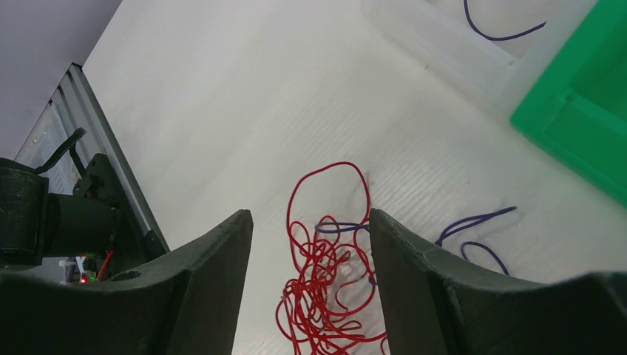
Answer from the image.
Please report the distance between the lens and the point at (172, 271). 3 inches
Which sits further from the lens, the point at (133, 179) or the point at (229, 252)? The point at (133, 179)
Distance of the point at (596, 64) from the lens? 6 inches
Tell me how far into the scene the point at (146, 66) sits, measured from the camera. 15 inches
Does the point at (361, 200) or the point at (548, 206) sit farther from the camera? The point at (361, 200)
Please estimate how far the point at (229, 252) lies from the point at (548, 206). 7 inches
